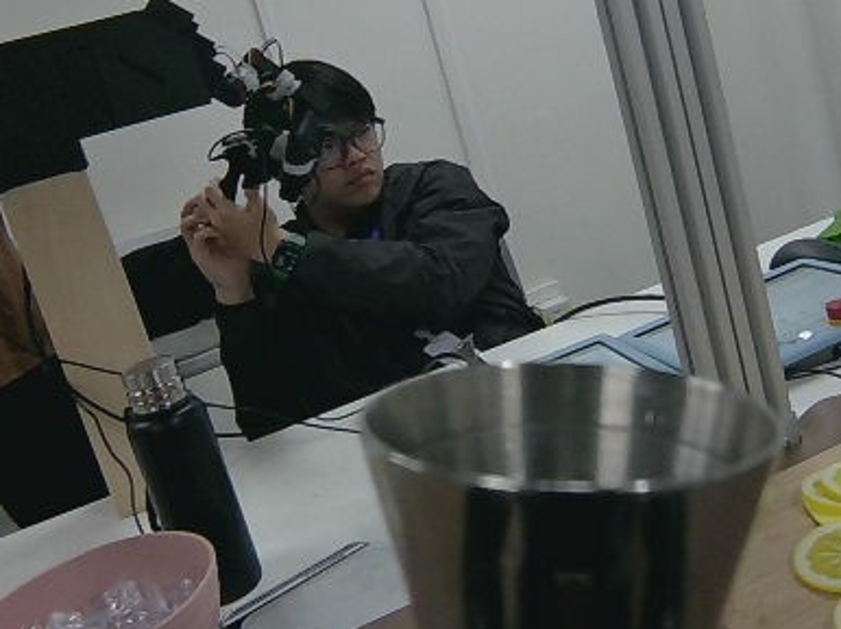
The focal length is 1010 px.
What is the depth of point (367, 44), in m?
2.665
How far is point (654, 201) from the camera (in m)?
0.648
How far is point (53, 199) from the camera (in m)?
1.112
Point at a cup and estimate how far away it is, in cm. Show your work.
Location: (569, 506)
Endpoints: (399, 554), (739, 554)
Apparent span = 739 - 399 = 340 px
Real span ≈ 5.2 cm
Distance from the camera = focal length · real span / apparent span = 1010 · 5.2 / 340 = 15.4 cm
